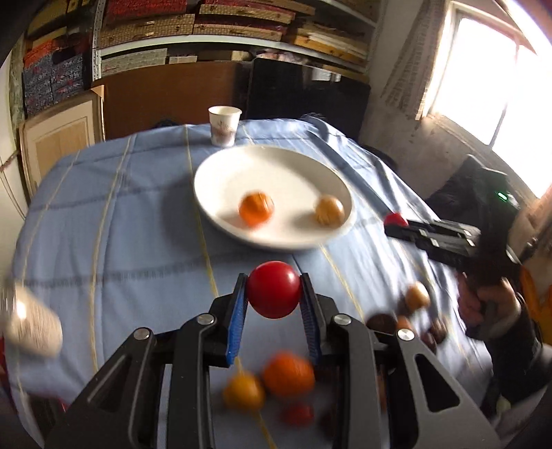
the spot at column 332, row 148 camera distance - 526 mm
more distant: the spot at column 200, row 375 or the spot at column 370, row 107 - the spot at column 370, row 107
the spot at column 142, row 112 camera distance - 900 mm
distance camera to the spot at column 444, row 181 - 1094 mm
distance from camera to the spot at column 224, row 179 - 347 mm
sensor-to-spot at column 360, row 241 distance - 322 mm
